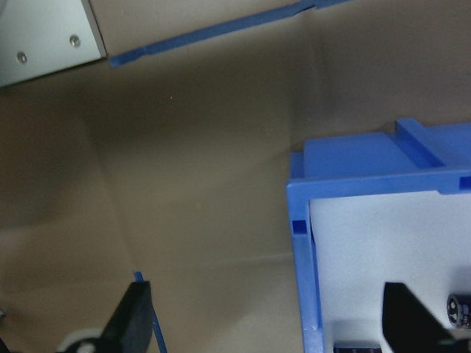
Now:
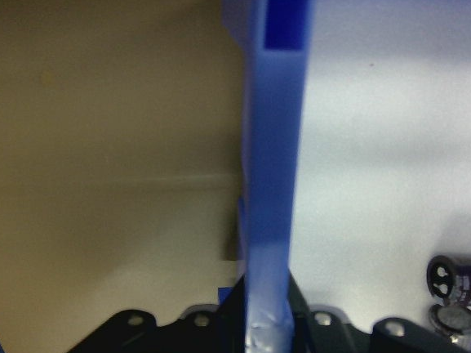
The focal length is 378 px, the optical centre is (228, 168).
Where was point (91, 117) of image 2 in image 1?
[227, 223]
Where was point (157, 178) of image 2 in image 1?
[269, 255]
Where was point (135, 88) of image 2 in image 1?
[252, 205]
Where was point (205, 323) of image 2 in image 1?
on the gripper
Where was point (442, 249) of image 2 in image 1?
out of view
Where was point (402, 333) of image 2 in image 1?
on the gripper
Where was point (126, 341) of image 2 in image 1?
on the gripper
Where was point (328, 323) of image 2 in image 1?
on the gripper
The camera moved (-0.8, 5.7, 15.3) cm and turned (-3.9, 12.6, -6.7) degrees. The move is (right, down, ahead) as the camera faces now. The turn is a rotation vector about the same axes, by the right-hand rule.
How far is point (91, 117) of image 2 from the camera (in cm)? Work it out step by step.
Match in image 1: (227, 223)
Lens distortion: small
Corrected for the turn = (227, 223) rotated by (3.9, -12.6, 6.7) degrees = (138, 193)
Shift in y = 193 − 117 = 76 px
Pixels from centre = 193 − 168 = 25 px
Depth = (focal length × move down − pixels from centre × move ahead) ÷ shift = (378 × 5.7 − 25 × 15.3) ÷ 76 = (2154.6 − 382.5) ÷ 76 = 1772.1 ÷ 76 = 23.3 cm
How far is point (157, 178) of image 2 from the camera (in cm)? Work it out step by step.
Match in image 1: (269, 255)
Lens distortion: small
Corrected for the turn = (269, 255) rotated by (3.9, -12.6, 6.7) degrees = (177, 228)
Shift in y = 228 − 178 = 50 px
Pixels from centre = 228 − 168 = 60 px
Depth = (focal length × move down − pixels from centre × move ahead) ÷ shift = (378 × 5.7 − 60 × 15.3) ÷ 50 = (2154.6 − 918) ÷ 50 = 1236.6 ÷ 50 = 24.7 cm
